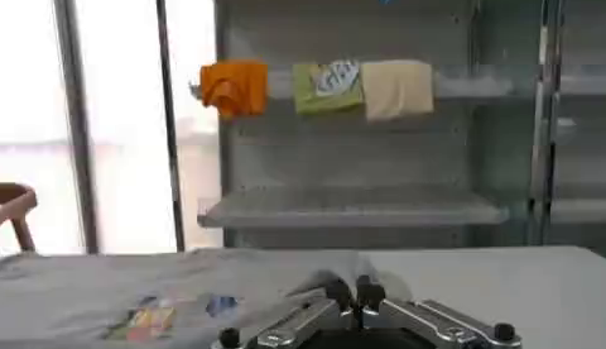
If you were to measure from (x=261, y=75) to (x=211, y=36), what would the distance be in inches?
20.42

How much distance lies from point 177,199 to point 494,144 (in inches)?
38.74

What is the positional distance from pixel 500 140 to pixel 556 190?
0.373 m

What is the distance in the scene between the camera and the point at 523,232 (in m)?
1.093

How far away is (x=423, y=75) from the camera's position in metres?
1.141

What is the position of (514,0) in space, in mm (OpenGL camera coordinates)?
(593, 486, -1148)

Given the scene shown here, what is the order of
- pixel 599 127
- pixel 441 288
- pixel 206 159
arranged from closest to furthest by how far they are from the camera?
1. pixel 441 288
2. pixel 599 127
3. pixel 206 159

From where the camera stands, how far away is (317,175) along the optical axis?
157.7 cm

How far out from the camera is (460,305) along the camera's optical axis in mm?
452

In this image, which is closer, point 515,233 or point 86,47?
point 515,233

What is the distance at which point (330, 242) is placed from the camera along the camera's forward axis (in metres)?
1.571

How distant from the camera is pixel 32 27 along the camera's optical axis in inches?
75.18

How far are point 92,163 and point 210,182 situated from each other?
54.0 cm

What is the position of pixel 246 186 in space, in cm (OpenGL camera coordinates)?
(-20.8, -4.8, -160.3)

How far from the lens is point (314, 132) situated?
5.105 feet

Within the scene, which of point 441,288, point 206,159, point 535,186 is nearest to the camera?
point 441,288

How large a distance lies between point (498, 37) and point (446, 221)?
603 mm

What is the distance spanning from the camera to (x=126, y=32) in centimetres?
183.9

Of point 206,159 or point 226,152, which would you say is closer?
point 226,152

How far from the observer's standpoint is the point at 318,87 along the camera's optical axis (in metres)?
1.164

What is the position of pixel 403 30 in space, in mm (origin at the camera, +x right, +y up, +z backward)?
(363, 513, -1512)

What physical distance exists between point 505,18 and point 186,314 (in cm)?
120.1

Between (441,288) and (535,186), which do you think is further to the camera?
(535,186)
